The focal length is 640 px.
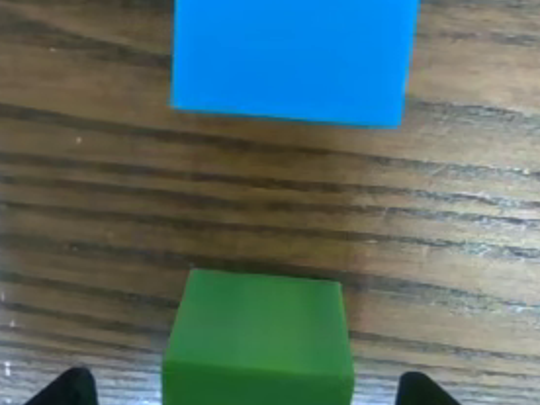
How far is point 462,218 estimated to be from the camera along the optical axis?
104 millimetres

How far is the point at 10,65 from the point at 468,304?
0.084 meters

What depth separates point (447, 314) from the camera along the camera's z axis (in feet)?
0.362

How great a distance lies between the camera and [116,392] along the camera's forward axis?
0.118 m

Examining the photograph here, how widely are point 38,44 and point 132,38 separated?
0.015 metres

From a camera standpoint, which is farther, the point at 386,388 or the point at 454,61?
the point at 386,388

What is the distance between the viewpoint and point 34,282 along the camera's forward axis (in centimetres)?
11.0

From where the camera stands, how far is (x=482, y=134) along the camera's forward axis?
99 mm

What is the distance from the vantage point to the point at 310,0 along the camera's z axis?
0.067m

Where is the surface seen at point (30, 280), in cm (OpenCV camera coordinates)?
(-4.2, 1.4, 11.0)

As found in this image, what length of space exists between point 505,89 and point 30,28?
72mm

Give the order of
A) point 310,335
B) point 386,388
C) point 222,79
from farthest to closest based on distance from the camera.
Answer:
point 386,388 → point 310,335 → point 222,79

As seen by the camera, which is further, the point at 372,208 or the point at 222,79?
the point at 372,208

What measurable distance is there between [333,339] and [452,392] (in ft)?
0.123

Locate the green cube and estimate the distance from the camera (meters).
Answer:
[255, 390], 0.083 meters

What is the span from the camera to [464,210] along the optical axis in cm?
10.4

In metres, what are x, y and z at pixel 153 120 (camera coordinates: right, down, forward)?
(-0.018, -0.013, 0.099)

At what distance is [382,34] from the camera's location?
0.223 feet
